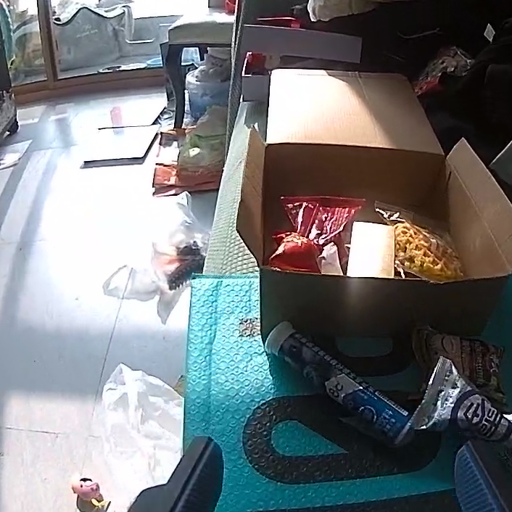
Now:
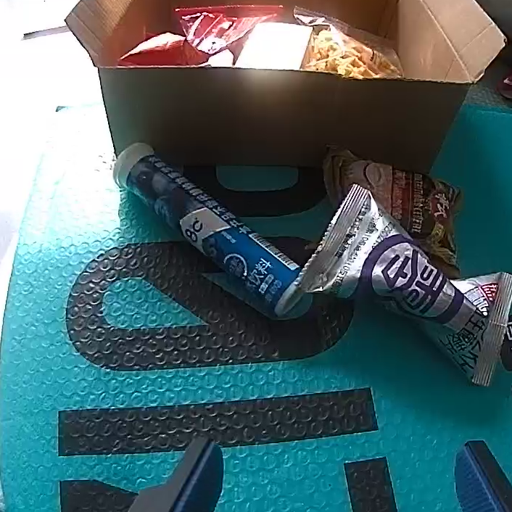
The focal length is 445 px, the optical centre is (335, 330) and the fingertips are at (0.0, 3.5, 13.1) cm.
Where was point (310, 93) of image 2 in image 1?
[405, 291]
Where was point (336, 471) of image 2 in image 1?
out of view
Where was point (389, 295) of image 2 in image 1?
[467, 428]
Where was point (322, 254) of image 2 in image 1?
[424, 404]
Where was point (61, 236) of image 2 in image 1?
[225, 387]
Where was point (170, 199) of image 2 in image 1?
[317, 367]
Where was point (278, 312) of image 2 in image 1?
[396, 443]
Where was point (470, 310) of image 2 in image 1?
out of view
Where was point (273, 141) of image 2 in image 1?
[377, 321]
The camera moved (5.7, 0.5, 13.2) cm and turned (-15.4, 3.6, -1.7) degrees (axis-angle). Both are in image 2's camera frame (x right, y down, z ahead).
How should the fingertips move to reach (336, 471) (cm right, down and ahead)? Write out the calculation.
Same point in image 1: out of view, so can't triangulate
Depth by eye ≈ 21.9 cm
Right of the camera ≈ 0.1 cm
Down from the camera ≈ 7.2 cm
From the fingertips = (right, down, depth) - fingertips = (0.1, 7.2, 21.9) - (0.0, 3.5, 13.1) = (0.1, 3.7, 8.8) cm
Between the fingers? no
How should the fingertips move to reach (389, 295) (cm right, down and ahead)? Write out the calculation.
Same point in image 1: (467, 428)
Lens distortion: too large to triangulate
Depth by eye ≈ 22.4 cm
Right of the camera = (x - centre x) · depth / focal length = (389 - 335) · 22.4 / 445 = 2.7 cm
Down from the camera = (y - centre y) · depth / focal length = (295 - 330) · 22.4 / 445 = -1.8 cm
From the fingertips = (right, down, depth) - fingertips = (2.7, -1.8, 22.4) - (0.0, 3.5, 13.1) = (2.7, -5.3, 9.3) cm
Between the fingers? no
